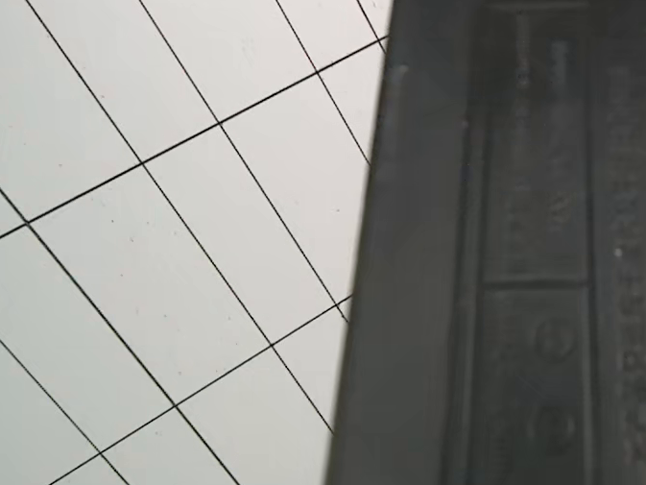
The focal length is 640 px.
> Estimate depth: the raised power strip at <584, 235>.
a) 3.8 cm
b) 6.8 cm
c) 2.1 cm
b
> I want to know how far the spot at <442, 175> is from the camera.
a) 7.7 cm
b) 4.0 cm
a
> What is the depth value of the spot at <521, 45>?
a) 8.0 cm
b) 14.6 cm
a
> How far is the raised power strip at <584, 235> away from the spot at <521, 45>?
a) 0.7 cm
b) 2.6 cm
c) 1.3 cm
b
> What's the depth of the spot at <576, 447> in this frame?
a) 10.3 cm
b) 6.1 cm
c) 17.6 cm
b
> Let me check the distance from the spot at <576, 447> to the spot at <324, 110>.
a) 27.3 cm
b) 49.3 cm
b
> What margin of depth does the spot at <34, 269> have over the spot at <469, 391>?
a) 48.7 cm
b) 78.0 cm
a
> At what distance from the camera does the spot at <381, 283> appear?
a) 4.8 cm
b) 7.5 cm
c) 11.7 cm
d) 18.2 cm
b
